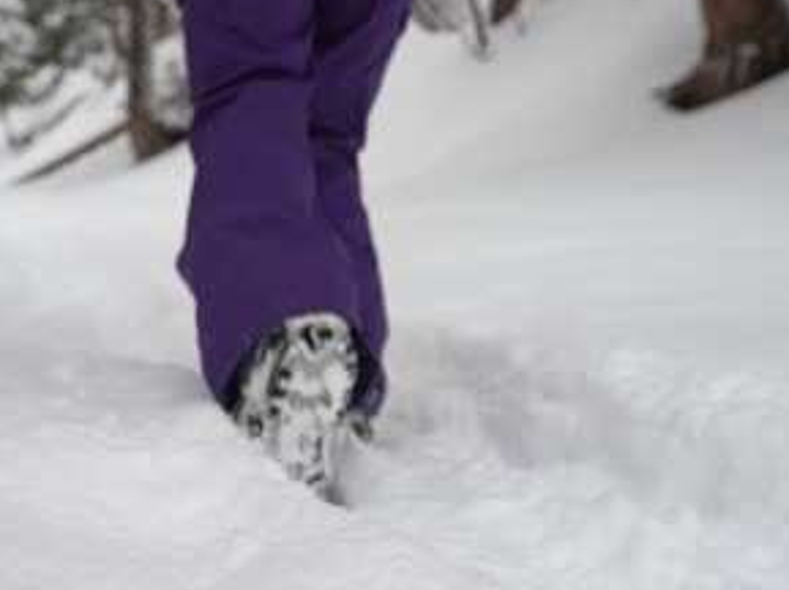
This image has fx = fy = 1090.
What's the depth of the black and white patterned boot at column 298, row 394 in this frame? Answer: ~127.2 centimetres
